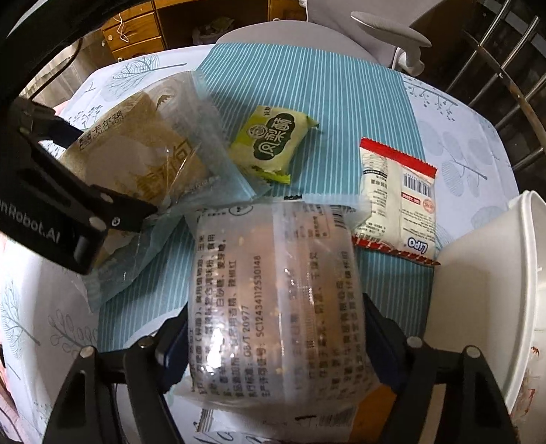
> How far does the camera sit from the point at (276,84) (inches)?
About 7.1 inches
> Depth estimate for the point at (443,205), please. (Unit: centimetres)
About 14.6 centimetres
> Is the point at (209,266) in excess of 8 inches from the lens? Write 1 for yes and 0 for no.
0
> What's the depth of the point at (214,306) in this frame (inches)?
About 3.3 inches
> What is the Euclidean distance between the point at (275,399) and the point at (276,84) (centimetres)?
About 22.6 centimetres
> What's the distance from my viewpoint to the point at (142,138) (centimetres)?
About 11.5 centimetres
